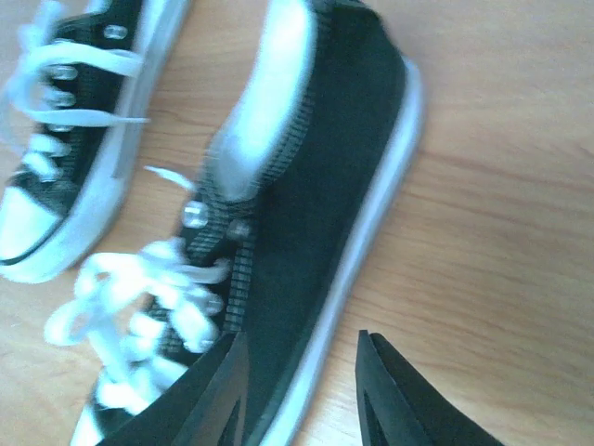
If you counted objects on each side of the photo's vertical midline, which side's count, right or left, would leave out the shoe at (97,60)?
1. left
2. right
Answer: 2.
If an object sitting exactly at the photo's centre swapped places with the shoe at (97,60), which way would that object move, left or right?
1. right
2. left
Answer: 2.
If the picture stays fixed, which way must the frame move to put the white sole at (388,176) in the centre, left or right?
1. right
2. left
Answer: 1.
